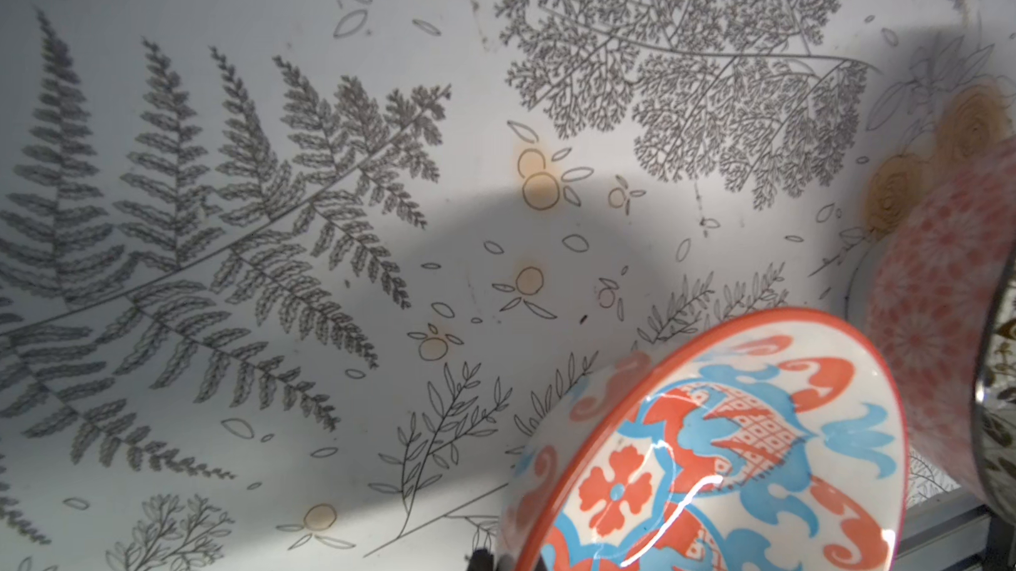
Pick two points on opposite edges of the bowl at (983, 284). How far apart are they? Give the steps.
Real size ≈ 8.9 cm
Edge pixels: (978, 158), (978, 496)
Size in the image = 496 - 158 = 338 px
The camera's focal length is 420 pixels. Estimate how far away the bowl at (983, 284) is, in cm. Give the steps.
Distance from the camera = focal length * real size / size in the image = 420 * 8.9 / 338 = 11.1 cm
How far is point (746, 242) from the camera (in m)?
0.14
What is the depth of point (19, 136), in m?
0.09
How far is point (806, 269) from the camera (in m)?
0.15
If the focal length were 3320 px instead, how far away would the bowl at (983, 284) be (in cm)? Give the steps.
Distance from the camera = focal length * real size / size in the image = 3320 * 8.9 / 338 = 87.4 cm
